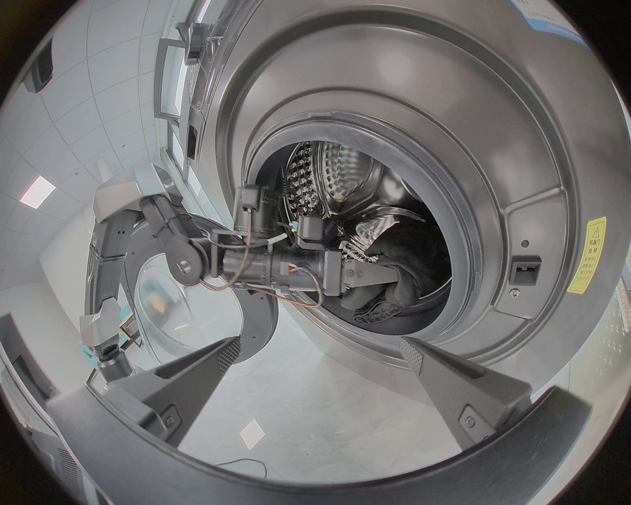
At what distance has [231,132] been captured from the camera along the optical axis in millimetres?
171

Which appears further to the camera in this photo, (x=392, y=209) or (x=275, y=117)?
(x=392, y=209)

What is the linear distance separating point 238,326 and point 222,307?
0.07 meters

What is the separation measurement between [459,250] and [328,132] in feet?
0.39

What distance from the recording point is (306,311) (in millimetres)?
392

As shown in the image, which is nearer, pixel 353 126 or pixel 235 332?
pixel 353 126

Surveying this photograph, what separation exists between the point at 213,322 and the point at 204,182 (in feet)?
1.09

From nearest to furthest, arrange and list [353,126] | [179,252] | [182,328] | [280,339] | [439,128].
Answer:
[439,128]
[353,126]
[179,252]
[182,328]
[280,339]

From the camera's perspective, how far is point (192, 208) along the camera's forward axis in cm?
286.3

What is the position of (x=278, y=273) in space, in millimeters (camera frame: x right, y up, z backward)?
(-41, -23, -181)

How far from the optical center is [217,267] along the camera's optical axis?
17.5 centimetres

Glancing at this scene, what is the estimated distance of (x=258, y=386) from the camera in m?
0.56

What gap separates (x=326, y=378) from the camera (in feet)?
1.64

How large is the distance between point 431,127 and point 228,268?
0.21 metres

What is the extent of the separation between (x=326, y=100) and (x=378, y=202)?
1.182ft

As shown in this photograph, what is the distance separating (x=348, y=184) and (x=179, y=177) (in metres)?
3.66

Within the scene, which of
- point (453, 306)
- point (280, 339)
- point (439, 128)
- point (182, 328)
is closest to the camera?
point (439, 128)

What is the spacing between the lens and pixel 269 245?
0.18 m

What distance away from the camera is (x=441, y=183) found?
80 millimetres

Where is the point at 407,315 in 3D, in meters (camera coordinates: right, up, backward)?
(0.136, -0.095, -0.227)

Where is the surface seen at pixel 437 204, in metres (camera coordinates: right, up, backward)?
(0.073, 0.029, -0.088)

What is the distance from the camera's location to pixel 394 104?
0.235ft

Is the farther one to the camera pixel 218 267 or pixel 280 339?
pixel 280 339
